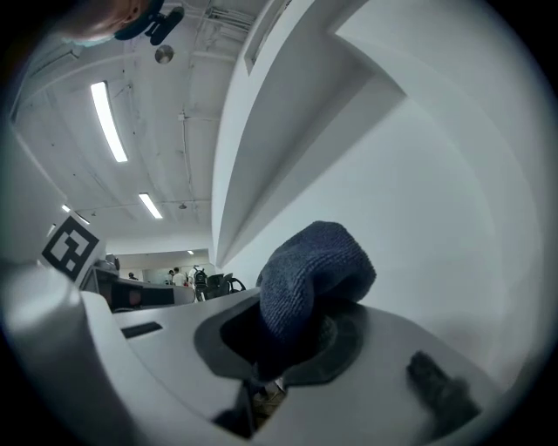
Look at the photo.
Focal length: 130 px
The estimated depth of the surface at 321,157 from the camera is 302 mm.
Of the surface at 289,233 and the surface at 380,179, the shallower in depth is the surface at 380,179.
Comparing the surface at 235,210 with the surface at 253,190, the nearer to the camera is the surface at 253,190.
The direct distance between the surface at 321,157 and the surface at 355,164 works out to 99 mm.
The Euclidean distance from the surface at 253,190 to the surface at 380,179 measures 489 mm.
